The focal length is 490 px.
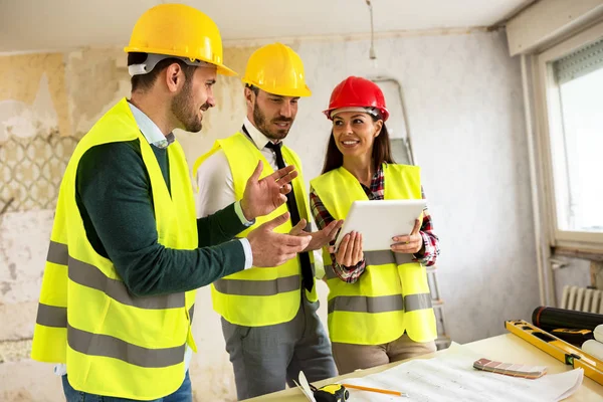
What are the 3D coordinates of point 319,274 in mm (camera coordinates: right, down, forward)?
(78, 327, 2150)

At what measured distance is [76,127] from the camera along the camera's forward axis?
390cm

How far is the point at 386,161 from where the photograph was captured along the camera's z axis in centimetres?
212

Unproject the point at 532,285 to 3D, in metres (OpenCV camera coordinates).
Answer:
(1.98, 0.73, 4.16)

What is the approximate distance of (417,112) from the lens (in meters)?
4.05

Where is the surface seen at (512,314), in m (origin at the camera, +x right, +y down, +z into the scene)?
(1.80, 0.97, 4.15)

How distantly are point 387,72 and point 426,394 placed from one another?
3.20 metres

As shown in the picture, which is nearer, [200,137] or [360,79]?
[360,79]

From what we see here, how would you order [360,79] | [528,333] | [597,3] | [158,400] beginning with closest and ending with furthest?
[158,400] → [528,333] → [360,79] → [597,3]

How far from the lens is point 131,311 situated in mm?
1228

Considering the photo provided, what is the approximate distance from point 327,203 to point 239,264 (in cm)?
71

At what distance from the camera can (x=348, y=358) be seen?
1.80 metres

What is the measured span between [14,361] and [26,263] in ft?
2.55

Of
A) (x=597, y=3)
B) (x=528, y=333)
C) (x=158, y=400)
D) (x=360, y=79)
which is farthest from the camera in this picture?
(x=597, y=3)

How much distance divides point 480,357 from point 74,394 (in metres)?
1.19

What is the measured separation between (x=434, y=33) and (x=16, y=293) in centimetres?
401

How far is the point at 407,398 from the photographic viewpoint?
1.26 metres

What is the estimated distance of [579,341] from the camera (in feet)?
5.36

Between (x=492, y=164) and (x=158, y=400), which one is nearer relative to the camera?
(x=158, y=400)

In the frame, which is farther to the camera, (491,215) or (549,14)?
(491,215)

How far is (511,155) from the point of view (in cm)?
416

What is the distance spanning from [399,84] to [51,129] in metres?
2.85

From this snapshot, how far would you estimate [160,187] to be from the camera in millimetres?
1279
